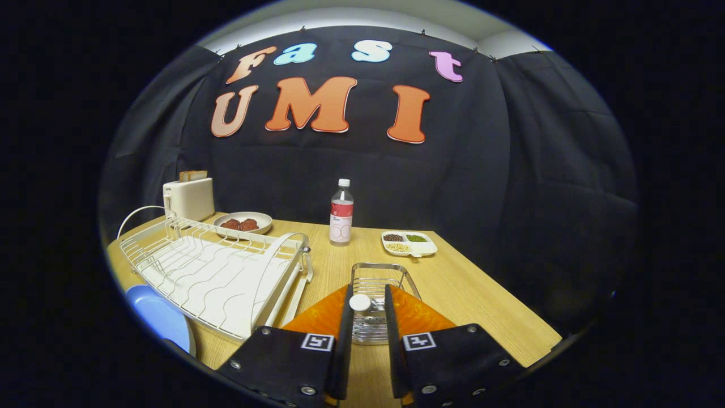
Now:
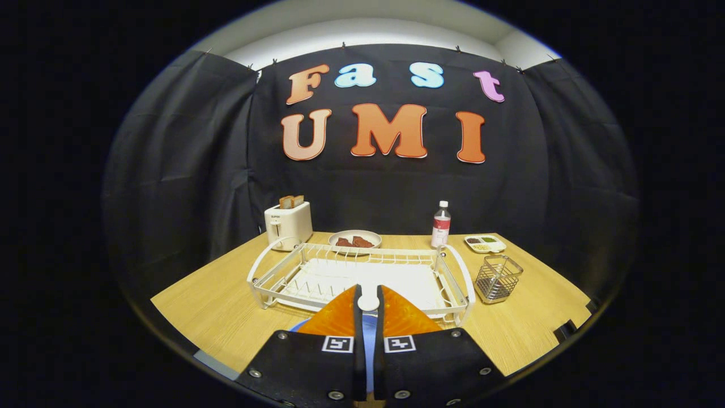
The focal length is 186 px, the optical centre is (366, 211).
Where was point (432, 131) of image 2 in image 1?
[359, 104]
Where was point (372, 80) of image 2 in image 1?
[310, 57]
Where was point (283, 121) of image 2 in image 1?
[217, 99]
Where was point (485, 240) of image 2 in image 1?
[410, 239]
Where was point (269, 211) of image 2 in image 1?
[167, 184]
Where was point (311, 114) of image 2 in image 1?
[241, 91]
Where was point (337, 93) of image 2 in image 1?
[272, 70]
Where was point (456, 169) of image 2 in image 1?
[385, 149]
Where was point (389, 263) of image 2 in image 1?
[251, 252]
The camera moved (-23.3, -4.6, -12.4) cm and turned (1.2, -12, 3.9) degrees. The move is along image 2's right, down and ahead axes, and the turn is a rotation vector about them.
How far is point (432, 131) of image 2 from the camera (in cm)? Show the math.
In image 1: (359, 104)
Lens distortion: too large to triangulate
Depth by eye ≈ 74.7 cm
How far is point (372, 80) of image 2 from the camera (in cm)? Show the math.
In image 1: (310, 57)
Lens distortion: too large to triangulate
Depth by eye ≈ 72.3 cm
